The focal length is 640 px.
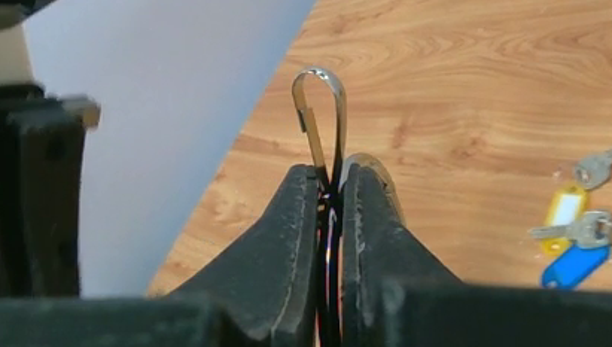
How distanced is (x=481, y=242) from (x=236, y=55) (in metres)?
0.54

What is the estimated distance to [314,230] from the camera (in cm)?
10.5

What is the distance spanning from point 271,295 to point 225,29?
828 mm

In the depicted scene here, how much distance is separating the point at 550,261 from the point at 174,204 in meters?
0.57

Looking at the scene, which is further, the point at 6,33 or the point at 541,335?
the point at 6,33

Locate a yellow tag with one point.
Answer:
(565,204)

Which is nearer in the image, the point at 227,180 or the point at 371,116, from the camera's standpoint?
the point at 371,116

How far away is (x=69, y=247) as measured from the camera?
0.20 m

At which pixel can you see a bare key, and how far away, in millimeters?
(611, 157), 388 millimeters

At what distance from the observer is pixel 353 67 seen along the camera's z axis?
0.70m

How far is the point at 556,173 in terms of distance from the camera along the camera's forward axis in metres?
0.42

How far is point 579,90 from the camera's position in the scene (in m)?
0.44

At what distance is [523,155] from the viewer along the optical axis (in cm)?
44.7

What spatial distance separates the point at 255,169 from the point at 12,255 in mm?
568

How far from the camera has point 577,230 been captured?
0.38 meters

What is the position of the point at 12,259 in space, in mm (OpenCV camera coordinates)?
(-81, 24, 183)

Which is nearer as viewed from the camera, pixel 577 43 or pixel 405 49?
pixel 577 43

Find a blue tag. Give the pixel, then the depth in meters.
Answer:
[574,267], 0.371 meters

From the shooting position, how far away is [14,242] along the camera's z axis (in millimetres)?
183

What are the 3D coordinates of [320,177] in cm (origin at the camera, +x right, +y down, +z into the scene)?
(0.3, 0.1, 13.5)
